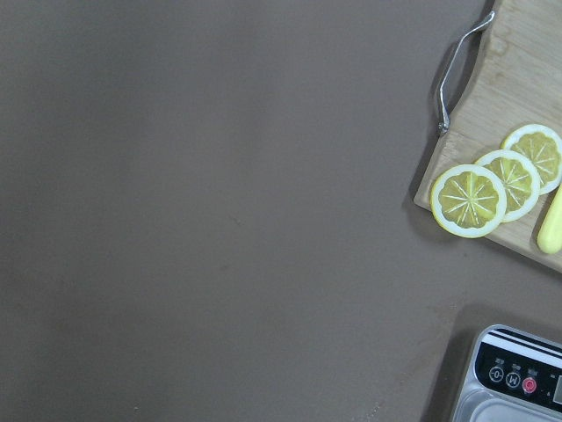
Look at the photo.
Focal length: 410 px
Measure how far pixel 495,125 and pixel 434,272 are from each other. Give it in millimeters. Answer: 131 millimetres
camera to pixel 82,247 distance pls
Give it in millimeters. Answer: 314 millimetres
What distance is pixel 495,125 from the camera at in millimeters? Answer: 334 millimetres
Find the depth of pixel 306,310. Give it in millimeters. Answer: 329 millimetres
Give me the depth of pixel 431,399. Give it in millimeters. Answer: 335 millimetres
